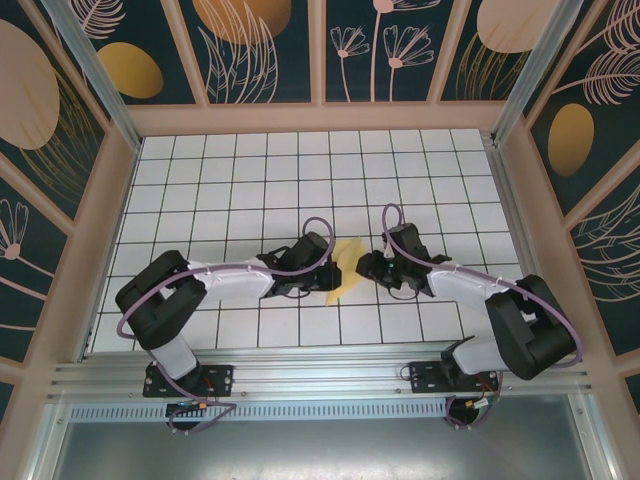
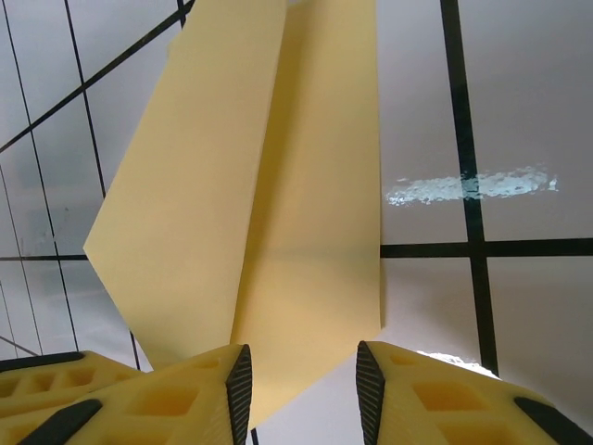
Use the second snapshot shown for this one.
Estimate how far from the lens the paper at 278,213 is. It's 0.131 metres away.
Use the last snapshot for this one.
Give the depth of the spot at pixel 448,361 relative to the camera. Its depth is about 0.102 metres.
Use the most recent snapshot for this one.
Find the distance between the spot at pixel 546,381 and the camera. The spot at pixel 546,381 sits about 0.087 metres away.
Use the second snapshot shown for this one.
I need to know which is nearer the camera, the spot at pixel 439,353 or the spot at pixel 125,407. That's the spot at pixel 125,407.
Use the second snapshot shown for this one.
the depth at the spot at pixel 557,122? Depth: 0.078 metres.
